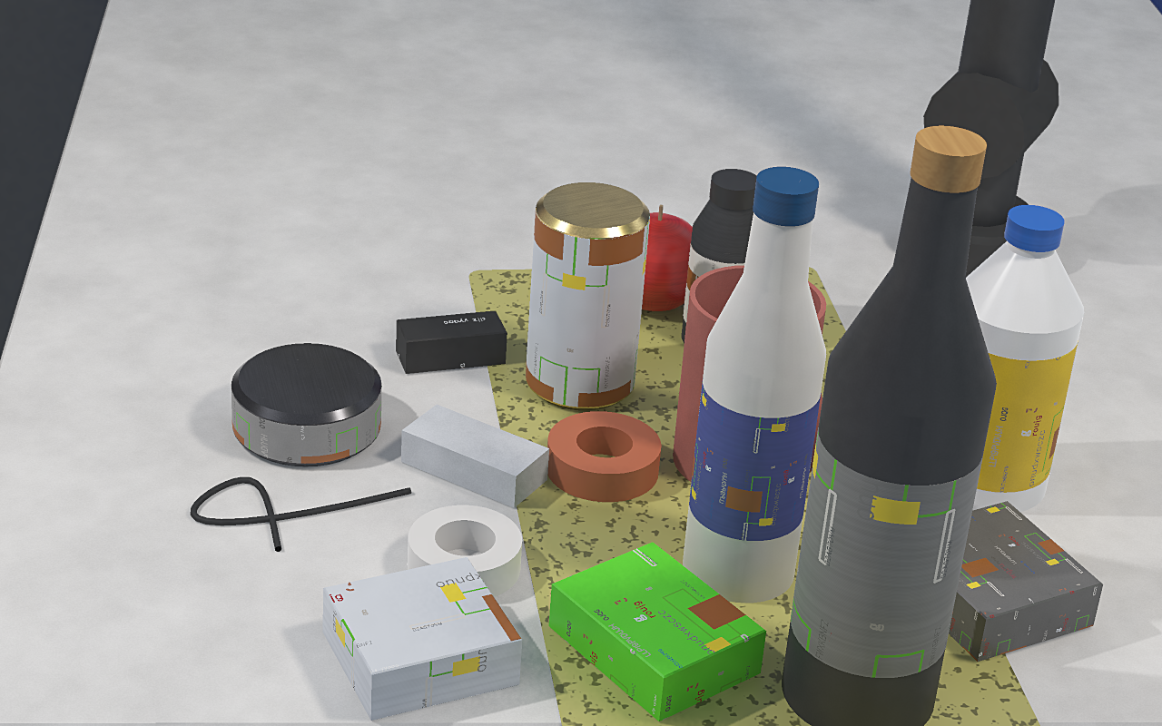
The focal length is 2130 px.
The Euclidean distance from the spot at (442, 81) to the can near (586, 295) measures 0.49 m.
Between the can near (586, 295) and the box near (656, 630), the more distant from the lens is the can.
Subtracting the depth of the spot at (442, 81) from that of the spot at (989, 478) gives -0.47 m.
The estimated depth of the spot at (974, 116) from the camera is 1.38 m.
